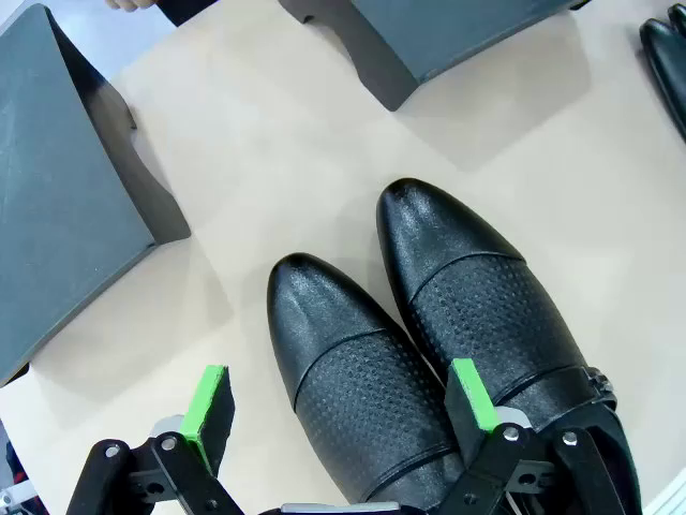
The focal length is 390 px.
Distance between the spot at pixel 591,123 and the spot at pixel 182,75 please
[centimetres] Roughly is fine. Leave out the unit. 34
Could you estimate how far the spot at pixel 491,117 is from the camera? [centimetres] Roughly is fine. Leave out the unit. 26
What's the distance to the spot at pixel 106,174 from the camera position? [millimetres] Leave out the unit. 202
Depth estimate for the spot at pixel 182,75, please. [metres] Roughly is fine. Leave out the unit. 0.29
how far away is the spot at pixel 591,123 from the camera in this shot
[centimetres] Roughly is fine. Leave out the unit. 25
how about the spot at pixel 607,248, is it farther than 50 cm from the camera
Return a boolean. false
